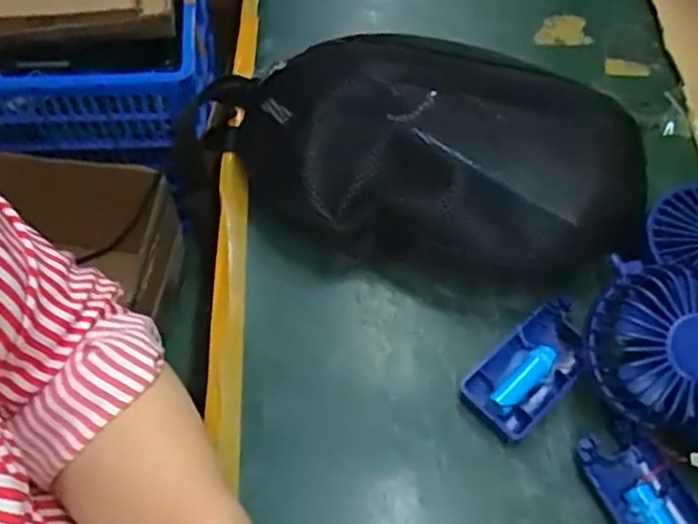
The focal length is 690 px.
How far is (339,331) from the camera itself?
427 mm

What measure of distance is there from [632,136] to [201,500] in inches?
13.01

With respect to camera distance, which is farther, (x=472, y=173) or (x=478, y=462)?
(x=472, y=173)

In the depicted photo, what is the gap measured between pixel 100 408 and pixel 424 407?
179 mm

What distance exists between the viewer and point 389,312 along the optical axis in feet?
1.428

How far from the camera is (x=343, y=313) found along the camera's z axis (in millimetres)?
435

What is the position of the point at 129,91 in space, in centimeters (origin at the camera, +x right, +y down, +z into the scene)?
(-31.4, -24.4, 97.2)

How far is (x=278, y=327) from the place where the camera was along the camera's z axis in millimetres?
431

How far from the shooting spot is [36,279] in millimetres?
326

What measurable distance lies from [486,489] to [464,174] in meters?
0.190

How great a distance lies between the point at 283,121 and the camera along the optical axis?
47.1 centimetres

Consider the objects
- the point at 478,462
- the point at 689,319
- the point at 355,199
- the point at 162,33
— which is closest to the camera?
the point at 689,319

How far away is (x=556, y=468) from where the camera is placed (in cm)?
39.4

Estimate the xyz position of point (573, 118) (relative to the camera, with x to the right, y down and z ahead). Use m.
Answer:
(0.141, -0.090, 0.432)

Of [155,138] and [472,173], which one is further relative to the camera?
[155,138]

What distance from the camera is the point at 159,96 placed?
992 millimetres

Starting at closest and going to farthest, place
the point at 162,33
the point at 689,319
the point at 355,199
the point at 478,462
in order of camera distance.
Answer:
the point at 689,319, the point at 478,462, the point at 355,199, the point at 162,33

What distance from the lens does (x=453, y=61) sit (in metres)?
0.430

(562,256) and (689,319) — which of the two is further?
(562,256)

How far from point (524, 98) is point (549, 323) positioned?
0.464 ft

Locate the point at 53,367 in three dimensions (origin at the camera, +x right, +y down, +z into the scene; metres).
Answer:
(-0.153, 0.054, 0.351)

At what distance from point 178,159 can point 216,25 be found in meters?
0.342

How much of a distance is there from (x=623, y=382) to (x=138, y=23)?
934 millimetres
